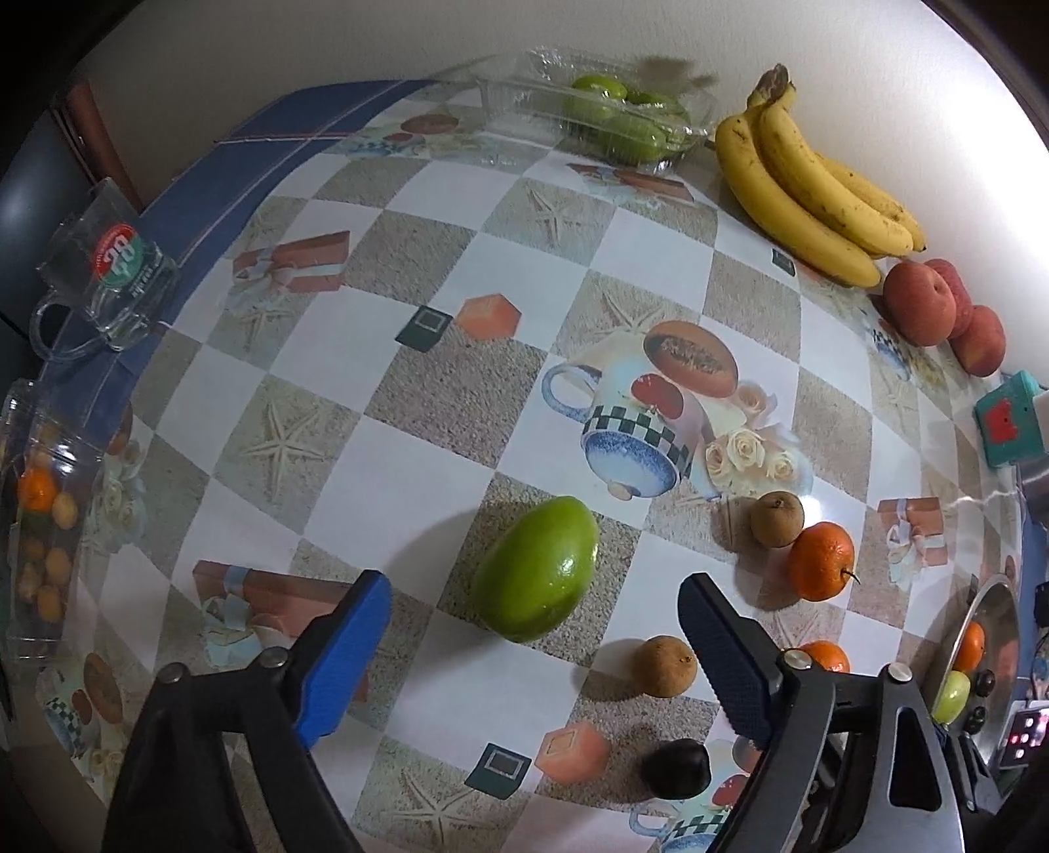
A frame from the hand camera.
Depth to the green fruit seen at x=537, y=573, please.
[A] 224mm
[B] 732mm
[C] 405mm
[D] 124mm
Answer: [D]
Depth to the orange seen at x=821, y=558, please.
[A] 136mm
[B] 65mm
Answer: [A]
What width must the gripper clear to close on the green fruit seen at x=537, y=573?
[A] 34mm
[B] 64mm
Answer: [A]
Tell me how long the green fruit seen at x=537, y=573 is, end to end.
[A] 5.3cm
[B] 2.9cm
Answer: [A]
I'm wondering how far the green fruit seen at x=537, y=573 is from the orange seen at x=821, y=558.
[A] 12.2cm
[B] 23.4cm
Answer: [A]
